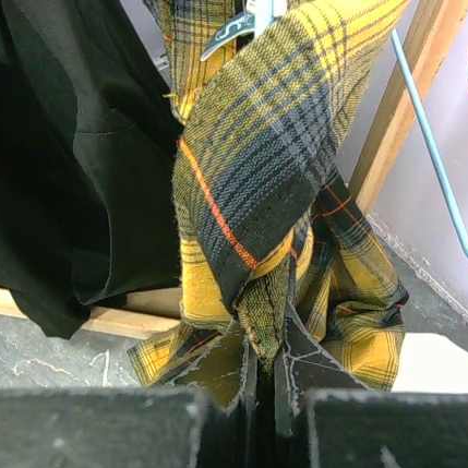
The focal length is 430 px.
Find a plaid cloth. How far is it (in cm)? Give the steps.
Position in the image: (275, 235)
Endpoints: (268, 369), (273, 24)
Size in the image = sqrt((273 - 268)^2 + (369 - 24)^2) = 345 px
Real size: about 7.0 cm
Depth = focal length * real size / size in the image = 430 * 7.0 / 345 = 8.7 cm
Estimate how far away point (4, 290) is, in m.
0.459
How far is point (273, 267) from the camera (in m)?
0.101
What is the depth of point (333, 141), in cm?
10.1
